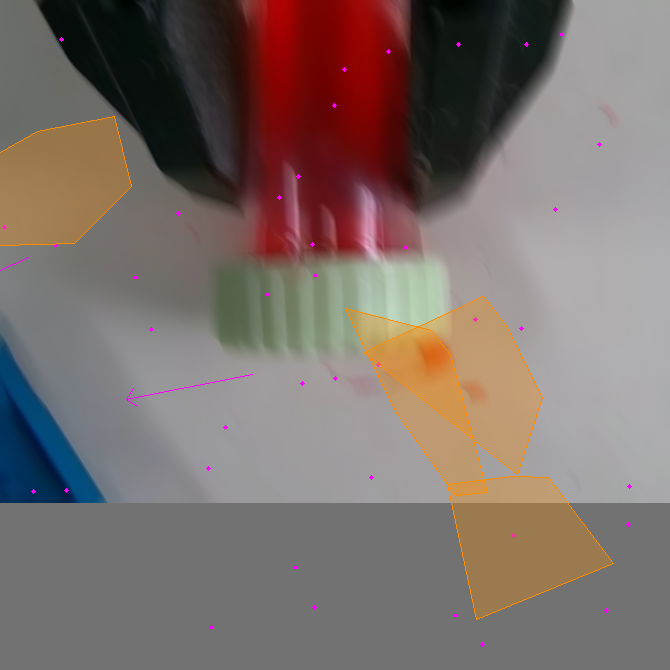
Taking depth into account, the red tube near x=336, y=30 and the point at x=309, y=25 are 4 millimeters apart.
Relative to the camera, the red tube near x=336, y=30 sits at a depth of 88 millimeters.
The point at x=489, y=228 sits 96 millimeters from the camera.
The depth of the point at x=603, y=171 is 95 millimeters.
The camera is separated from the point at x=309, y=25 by 88 millimeters.
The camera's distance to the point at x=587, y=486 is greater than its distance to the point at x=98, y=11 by 34 millimeters.
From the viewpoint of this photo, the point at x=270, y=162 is 90 millimeters away.
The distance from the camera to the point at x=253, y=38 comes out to 94 millimeters.
